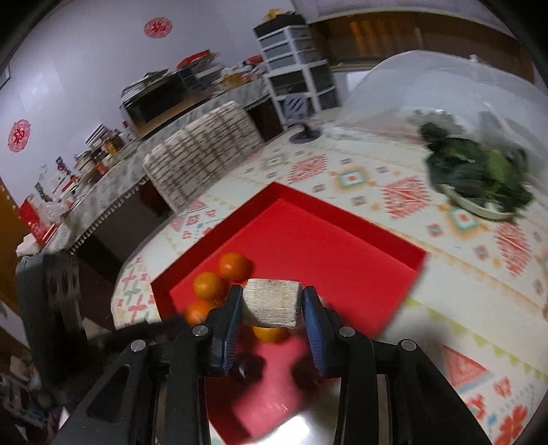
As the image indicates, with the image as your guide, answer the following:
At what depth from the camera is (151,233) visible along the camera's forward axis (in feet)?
1.366

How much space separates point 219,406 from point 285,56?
1.610 meters

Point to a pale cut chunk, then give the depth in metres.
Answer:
(273, 303), 0.107 metres

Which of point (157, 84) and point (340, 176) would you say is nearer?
point (340, 176)

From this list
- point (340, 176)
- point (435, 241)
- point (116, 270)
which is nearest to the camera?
point (435, 241)

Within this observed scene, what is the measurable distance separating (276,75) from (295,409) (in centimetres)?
163.7

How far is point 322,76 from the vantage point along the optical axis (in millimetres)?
1081

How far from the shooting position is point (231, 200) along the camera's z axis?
378mm

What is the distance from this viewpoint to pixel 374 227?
0.191 m

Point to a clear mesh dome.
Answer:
(446, 85)

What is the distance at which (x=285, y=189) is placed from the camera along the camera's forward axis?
0.952ft

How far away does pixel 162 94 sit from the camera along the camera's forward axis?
0.913 meters

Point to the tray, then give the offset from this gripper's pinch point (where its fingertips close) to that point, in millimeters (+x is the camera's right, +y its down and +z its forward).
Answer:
(325, 239), offset (63, -33, 113)

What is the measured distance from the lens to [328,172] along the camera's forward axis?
13.28 inches

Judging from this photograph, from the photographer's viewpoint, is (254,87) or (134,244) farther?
(134,244)

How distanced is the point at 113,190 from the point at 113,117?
699mm

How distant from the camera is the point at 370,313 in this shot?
6.62 inches

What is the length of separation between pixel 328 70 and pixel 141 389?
1.665m

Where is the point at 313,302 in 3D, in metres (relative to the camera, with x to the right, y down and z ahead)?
(0.021, 0.033, 0.101)

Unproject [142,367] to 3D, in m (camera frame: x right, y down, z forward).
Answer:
(-0.043, 0.044, 0.051)
